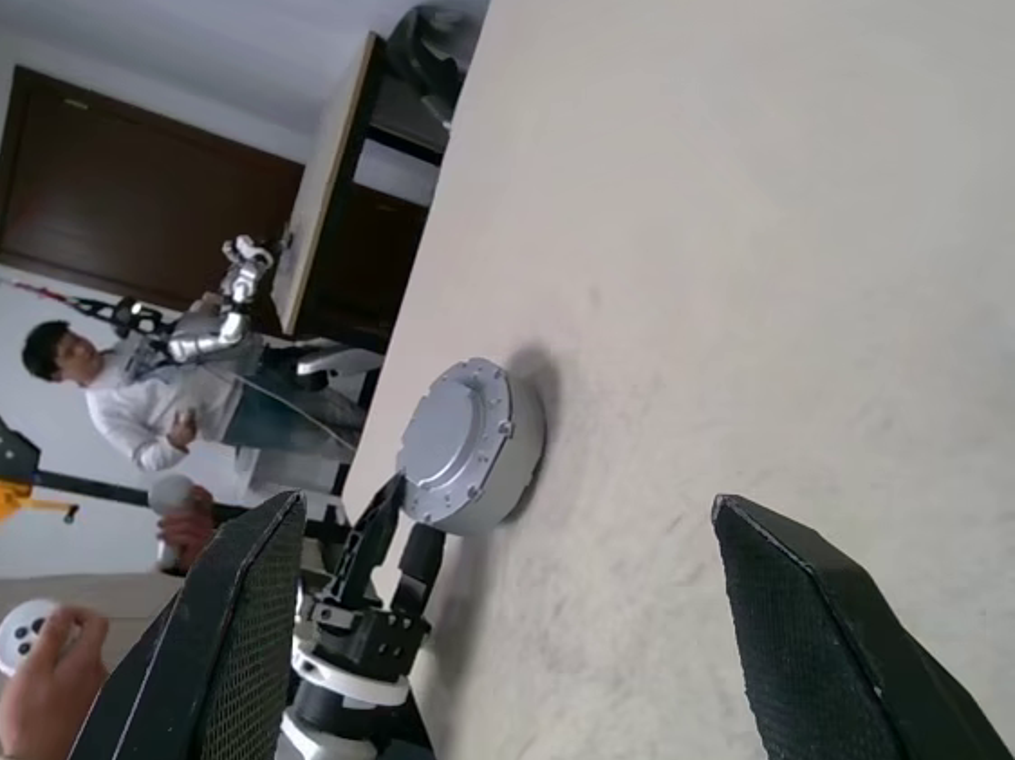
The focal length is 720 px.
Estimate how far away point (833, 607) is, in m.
0.073
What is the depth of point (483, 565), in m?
0.389
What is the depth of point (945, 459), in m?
0.170
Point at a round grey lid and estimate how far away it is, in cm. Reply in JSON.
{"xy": [459, 430], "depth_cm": 36.9}
